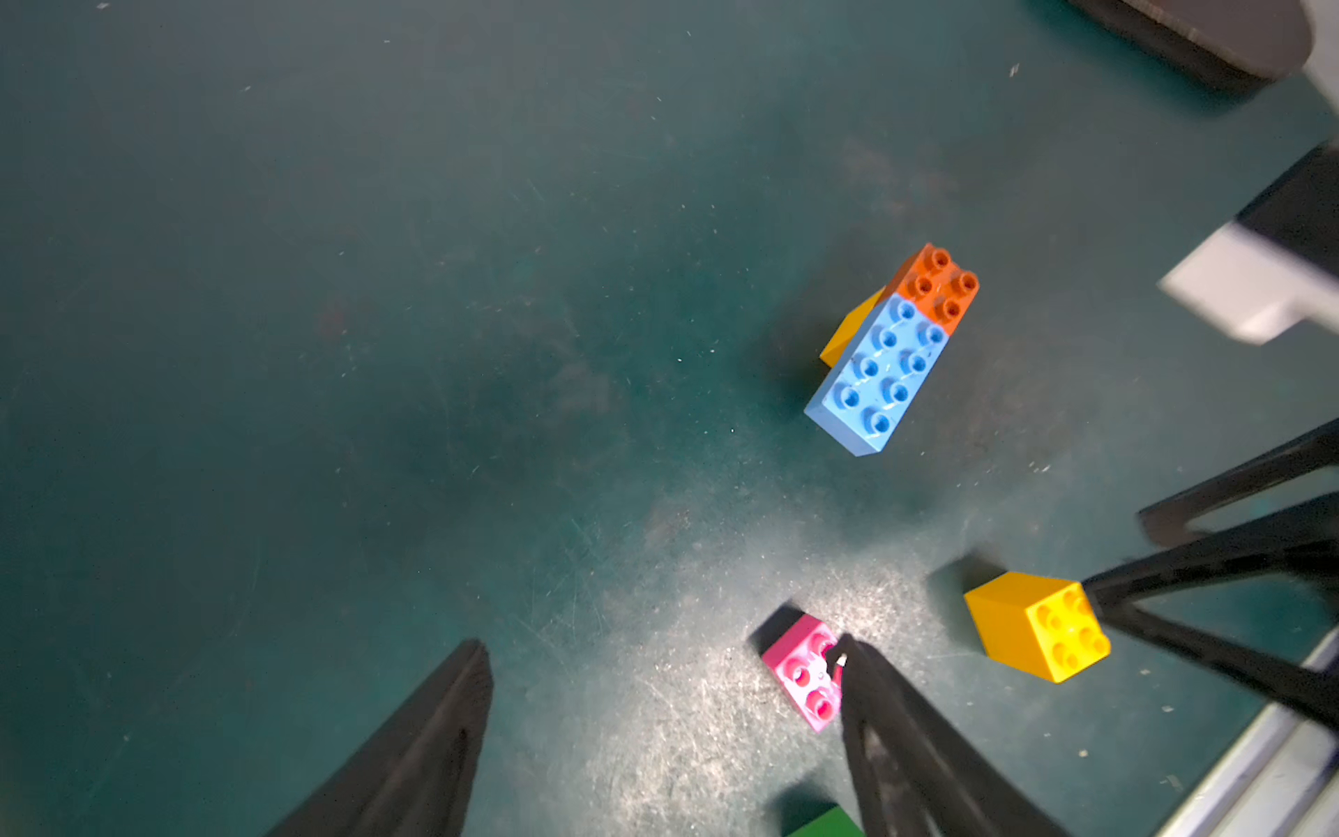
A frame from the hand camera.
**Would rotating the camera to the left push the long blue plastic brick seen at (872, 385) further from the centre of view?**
Yes.

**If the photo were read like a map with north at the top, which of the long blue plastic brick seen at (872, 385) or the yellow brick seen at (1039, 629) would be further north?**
The long blue plastic brick.

